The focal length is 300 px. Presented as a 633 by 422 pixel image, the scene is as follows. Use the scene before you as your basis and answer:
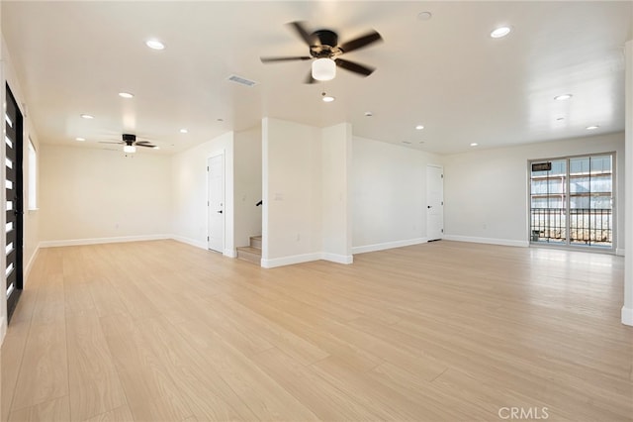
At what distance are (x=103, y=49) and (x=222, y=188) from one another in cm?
388

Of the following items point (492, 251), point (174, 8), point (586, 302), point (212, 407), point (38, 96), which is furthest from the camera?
point (492, 251)

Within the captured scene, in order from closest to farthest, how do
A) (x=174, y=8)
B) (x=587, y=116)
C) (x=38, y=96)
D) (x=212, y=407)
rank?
(x=212, y=407) < (x=174, y=8) < (x=38, y=96) < (x=587, y=116)

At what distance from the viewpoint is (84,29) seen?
2.54 metres

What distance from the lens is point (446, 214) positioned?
9195 mm

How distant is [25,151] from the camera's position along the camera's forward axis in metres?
4.30

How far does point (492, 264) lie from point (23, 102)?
7.77 metres

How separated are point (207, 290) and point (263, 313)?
3.85 ft

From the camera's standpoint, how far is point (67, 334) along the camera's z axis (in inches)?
102

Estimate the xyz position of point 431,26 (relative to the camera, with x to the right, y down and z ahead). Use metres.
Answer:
(0.98, -1.56, 2.54)

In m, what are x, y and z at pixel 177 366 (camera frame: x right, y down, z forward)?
(-0.95, 1.06, 2.05)

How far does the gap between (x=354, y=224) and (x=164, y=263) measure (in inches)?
154

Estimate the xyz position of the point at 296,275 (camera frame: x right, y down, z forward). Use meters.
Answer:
(-0.31, 1.01, 4.64)

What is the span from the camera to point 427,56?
3.07 metres

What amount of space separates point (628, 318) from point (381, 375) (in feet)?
8.31

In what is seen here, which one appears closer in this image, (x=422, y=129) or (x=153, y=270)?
(x=153, y=270)

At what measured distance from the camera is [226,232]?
6.43 meters

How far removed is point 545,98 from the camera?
434 centimetres

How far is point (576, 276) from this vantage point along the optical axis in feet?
14.8

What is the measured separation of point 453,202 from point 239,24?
8.17 meters

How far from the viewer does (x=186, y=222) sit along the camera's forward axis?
838 cm

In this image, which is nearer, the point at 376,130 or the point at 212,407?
the point at 212,407

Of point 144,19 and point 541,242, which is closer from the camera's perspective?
point 144,19
